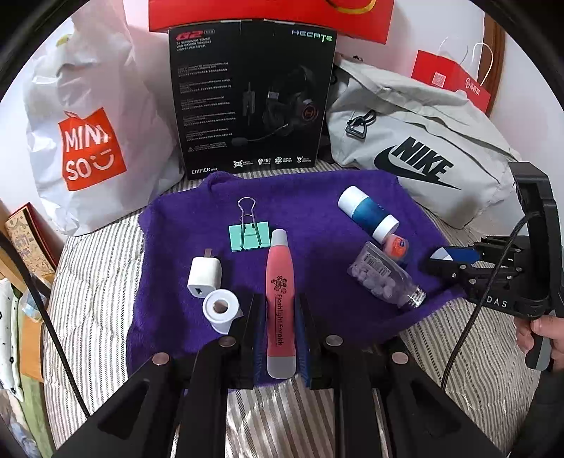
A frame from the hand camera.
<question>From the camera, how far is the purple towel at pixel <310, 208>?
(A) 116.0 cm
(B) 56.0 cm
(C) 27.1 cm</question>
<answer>C</answer>
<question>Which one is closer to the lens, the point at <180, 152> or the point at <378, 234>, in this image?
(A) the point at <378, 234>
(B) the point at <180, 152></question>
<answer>A</answer>
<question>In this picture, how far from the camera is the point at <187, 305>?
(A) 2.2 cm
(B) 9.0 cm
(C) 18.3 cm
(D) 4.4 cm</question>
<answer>C</answer>
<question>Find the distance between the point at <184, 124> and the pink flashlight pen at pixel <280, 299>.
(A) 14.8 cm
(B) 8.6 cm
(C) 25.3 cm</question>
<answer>C</answer>
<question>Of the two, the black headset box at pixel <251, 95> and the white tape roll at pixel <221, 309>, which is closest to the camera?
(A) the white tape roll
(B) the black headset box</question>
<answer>A</answer>
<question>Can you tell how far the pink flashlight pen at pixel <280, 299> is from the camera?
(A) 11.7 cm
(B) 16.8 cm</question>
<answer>A</answer>
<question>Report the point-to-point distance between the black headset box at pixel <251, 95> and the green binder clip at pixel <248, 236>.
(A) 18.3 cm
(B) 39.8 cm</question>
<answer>A</answer>
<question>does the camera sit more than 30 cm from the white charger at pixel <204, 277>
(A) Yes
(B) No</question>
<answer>B</answer>
